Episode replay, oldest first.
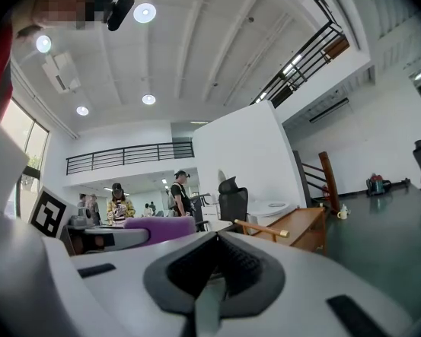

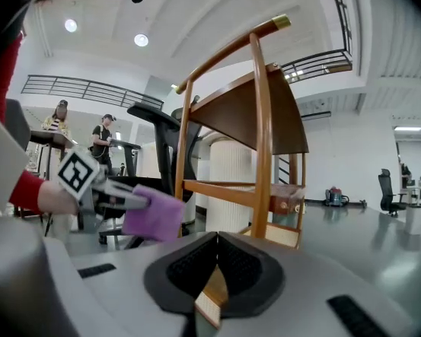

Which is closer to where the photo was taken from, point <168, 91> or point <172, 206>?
point <172, 206>
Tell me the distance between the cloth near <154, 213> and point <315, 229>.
1.42 m
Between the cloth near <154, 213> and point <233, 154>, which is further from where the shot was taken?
point <233, 154>
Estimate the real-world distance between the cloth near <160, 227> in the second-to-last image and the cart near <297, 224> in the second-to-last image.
0.79 m
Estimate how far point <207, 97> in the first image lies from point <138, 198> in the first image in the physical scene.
7.10 m
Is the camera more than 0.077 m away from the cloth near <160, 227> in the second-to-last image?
yes
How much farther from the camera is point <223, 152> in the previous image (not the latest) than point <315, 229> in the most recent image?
1.59 m
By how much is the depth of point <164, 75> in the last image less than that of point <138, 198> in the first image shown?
2.43 m
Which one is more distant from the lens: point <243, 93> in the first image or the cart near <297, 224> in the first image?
point <243, 93> in the first image
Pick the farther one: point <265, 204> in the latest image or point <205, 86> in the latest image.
point <205, 86> in the latest image
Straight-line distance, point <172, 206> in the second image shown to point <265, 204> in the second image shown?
0.20 m
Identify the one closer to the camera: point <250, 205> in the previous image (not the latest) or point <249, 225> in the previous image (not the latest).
point <249, 225> in the previous image (not the latest)
